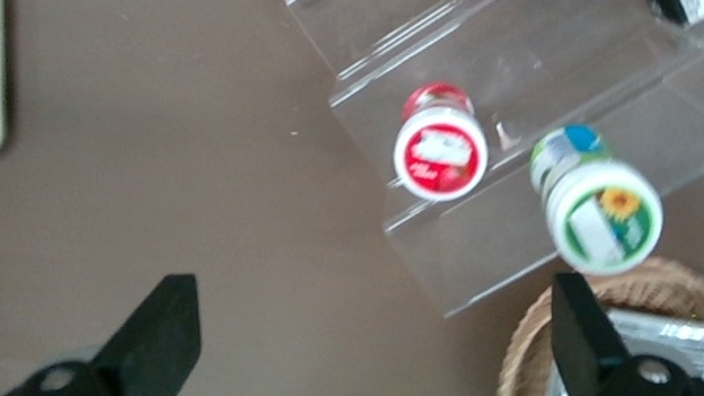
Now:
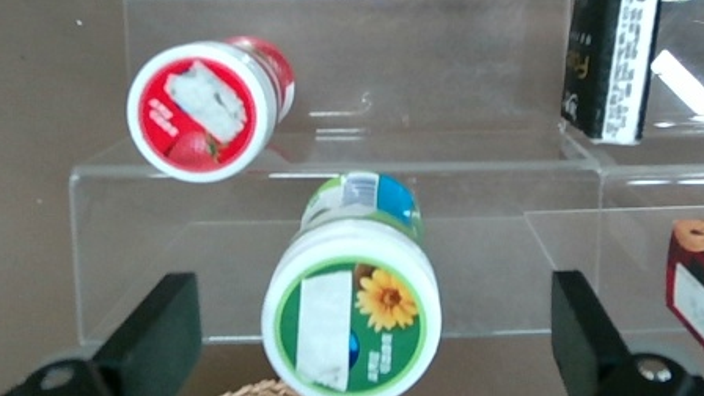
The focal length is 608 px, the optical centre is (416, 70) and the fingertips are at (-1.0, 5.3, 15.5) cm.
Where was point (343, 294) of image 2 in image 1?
[593, 213]
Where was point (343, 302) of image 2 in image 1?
[595, 217]
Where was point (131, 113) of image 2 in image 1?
[404, 179]
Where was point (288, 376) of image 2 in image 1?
[589, 268]
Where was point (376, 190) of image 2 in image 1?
[568, 140]
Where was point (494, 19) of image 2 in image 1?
out of view
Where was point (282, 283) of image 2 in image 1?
[558, 226]
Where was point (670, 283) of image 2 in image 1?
out of view
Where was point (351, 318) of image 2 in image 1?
[604, 223]
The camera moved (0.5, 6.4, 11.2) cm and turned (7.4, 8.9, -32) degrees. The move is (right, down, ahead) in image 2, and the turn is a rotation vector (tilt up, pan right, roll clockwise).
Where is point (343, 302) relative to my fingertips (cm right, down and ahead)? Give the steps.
In image 1: (595, 217)
Lens distortion: small
With the camera's turn undone = (595, 217) rotated by (-7.4, -8.9, 32) degrees = (379, 345)
Parallax in y = 345 - 302 = 43 px
Pixels from centre = 345 - 70 = 275 px
Depth = (focal length * move down - pixels from centre * move ahead) / parallax = (608 * 6.4 - 275 * 11.2) / 43 = (3891.2 - 3080) / 43 = 811.2 / 43 = 18.9 cm
Right of the camera = (x - centre x) * depth / focal length = (343 - 416) * 18.9 / 608 = -2.3 cm
Down from the camera = (y - centre y) * depth / focal length = (302 - 70) * 18.9 / 608 = 7.2 cm
Offset = (right, down, depth) - fingertips = (-2.3, 7.2, 18.9) - (-1.0, 5.3, 15.5) = (-1.3, 1.9, 3.4) cm
Between the fingers? no
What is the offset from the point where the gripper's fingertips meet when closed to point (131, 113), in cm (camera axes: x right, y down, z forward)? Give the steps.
In image 1: (404, 179)
Lens distortion: small
With the camera's turn undone = (404, 179) rotated by (-7.4, -8.9, 32) degrees = (230, 211)
Parallax in x = 230 - 131 = 99 px
Pixels from centre = 230 - 416 = -186 px
Depth = (focal length * move right - pixels from centre * move ahead) / parallax = (608 * 0.5 - (-186) * 11.2) / 99 = (304 - (-2083.2)) / 99 = 2387.2 / 99 = 24.1 cm
Right of the camera = (x - centre x) * depth / focal length = (131 - 416) * 24.1 / 608 = -11.3 cm
Down from the camera = (y - centre y) * depth / focal length = (113 - 70) * 24.1 / 608 = 1.7 cm
Offset = (right, down, depth) - fingertips = (-11.3, 1.7, 24.1) - (-1.0, 5.3, 15.5) = (-10.3, -3.6, 8.6) cm
Between the fingers? no
